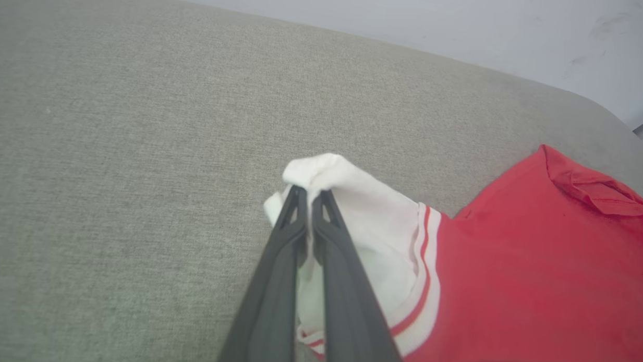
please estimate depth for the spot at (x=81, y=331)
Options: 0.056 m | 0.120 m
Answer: 0.120 m
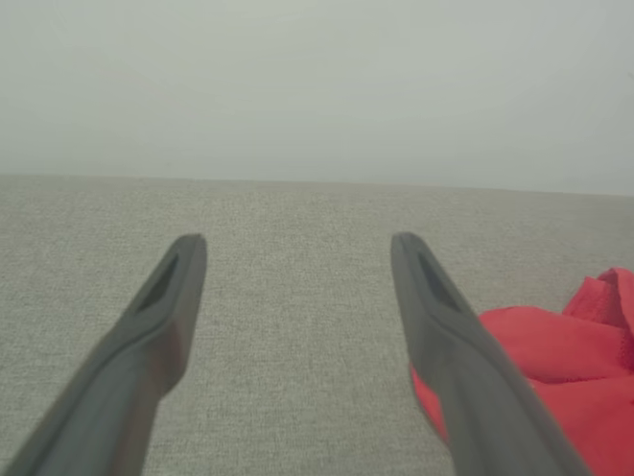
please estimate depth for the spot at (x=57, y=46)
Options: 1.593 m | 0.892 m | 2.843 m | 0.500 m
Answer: 0.500 m
